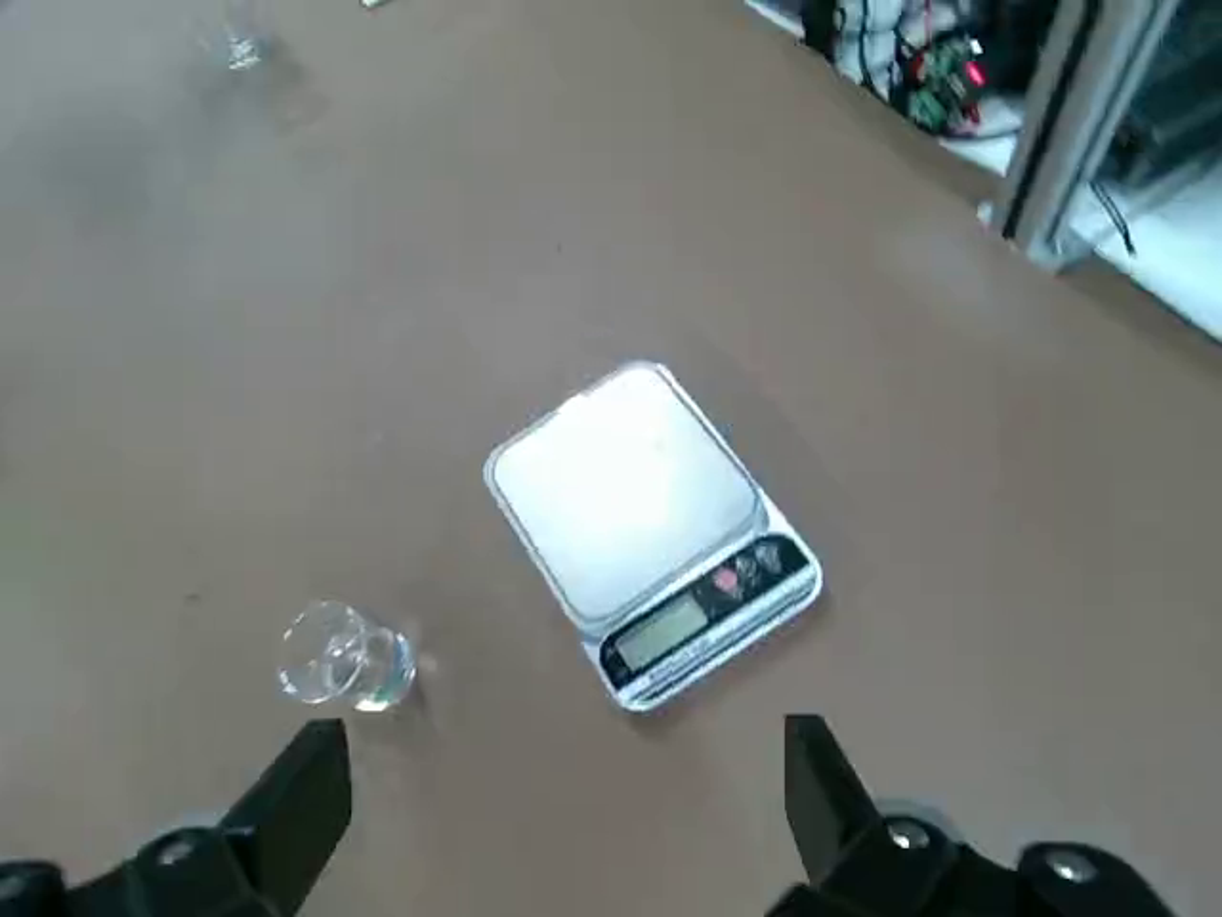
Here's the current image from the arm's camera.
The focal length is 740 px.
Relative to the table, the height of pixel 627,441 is 3.7 cm.
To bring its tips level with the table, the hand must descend 30.2 cm.
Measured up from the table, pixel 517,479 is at 3.7 cm.
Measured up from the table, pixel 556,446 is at 3.8 cm.
